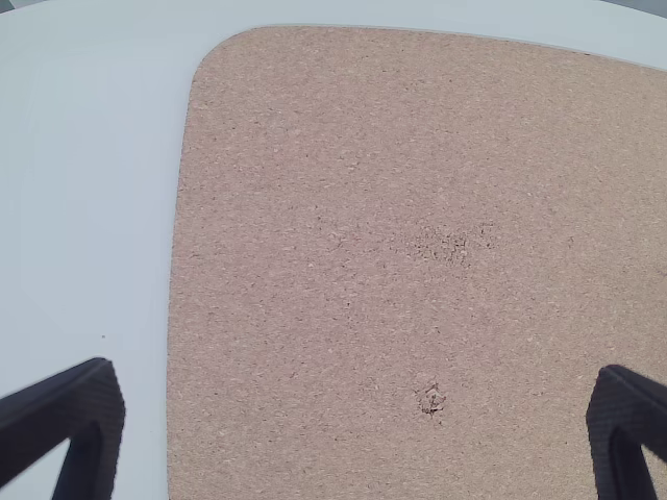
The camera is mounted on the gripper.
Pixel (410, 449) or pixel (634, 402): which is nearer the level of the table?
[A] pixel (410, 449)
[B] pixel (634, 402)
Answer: A
